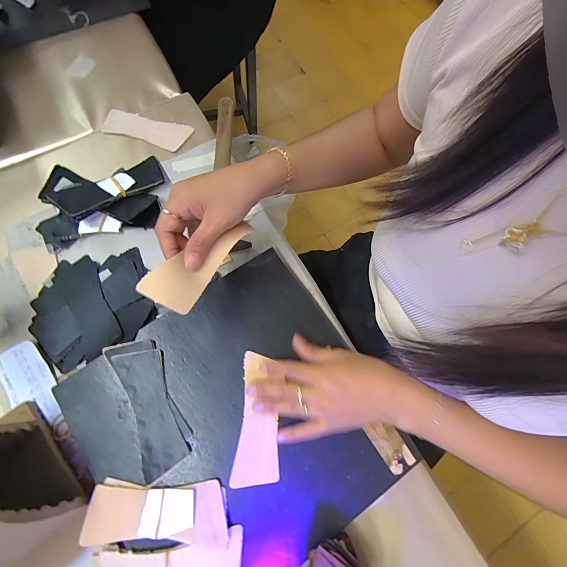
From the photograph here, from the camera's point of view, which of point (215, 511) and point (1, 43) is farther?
point (1, 43)

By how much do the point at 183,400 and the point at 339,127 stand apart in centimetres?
36.1

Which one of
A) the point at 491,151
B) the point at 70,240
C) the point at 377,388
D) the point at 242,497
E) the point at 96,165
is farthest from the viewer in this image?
the point at 96,165

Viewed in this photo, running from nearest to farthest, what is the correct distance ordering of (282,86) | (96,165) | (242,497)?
(242,497) < (96,165) < (282,86)

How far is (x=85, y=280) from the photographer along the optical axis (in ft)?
1.275

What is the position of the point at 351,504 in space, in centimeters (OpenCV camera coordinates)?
(7.3, 23.7, 32.6)

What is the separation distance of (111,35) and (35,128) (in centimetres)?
22.3

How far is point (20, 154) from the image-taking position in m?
0.455

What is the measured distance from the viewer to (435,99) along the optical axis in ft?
0.739

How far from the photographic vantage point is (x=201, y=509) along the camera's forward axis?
311mm

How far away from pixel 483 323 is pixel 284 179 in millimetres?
221

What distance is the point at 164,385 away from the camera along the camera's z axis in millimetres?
346

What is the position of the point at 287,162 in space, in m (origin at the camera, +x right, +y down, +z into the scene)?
(0.004, -0.123, 0.310)

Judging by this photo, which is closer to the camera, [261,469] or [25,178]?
[261,469]

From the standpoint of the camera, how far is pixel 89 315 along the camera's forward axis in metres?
0.375

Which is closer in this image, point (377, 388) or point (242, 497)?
point (377, 388)

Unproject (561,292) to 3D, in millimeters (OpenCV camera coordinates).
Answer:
(160, 5, 175)

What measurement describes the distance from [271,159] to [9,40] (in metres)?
0.543

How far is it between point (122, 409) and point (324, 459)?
0.757 feet

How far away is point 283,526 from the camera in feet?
1.042

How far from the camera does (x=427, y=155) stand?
0.727 feet

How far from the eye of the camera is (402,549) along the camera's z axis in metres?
0.343

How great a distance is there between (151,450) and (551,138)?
416mm
